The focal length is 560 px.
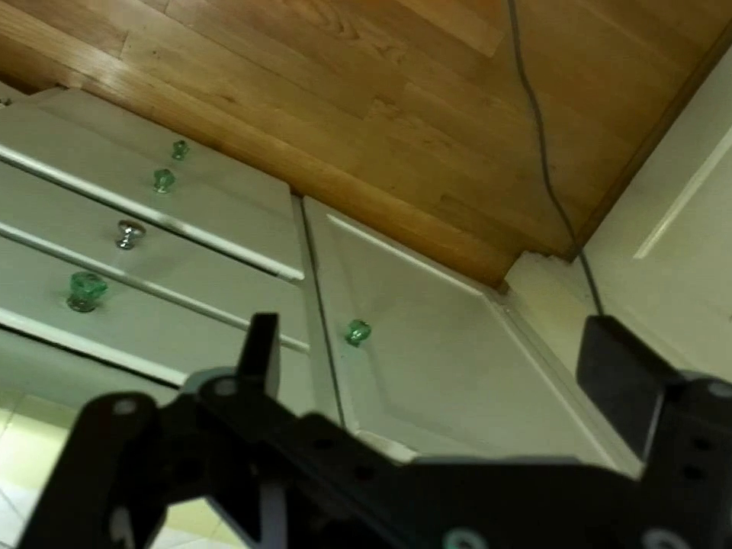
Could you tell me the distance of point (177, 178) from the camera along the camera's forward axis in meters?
0.826

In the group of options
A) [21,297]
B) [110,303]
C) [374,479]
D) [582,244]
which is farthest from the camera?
[582,244]

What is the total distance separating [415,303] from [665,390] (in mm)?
823

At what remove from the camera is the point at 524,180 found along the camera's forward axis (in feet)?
4.129

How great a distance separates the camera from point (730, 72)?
119.6 cm

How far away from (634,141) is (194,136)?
3.064 ft

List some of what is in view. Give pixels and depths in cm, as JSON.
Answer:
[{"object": "cupboard door", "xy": [439, 335], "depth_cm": 87.5}]

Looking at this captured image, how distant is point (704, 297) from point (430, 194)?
53.8 centimetres

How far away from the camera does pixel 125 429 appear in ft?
0.319

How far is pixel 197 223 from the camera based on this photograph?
72.2 cm

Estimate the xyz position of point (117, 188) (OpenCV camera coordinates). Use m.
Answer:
(-0.318, -0.110, 0.691)

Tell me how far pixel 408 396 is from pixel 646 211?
33.48 inches

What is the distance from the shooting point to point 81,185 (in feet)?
2.164

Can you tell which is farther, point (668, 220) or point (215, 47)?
point (668, 220)

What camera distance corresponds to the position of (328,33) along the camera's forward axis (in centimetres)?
106.4

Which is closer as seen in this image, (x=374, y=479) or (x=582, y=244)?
(x=374, y=479)

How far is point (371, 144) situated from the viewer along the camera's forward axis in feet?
3.827

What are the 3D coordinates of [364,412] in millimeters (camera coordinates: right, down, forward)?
(-2, 136, 552)
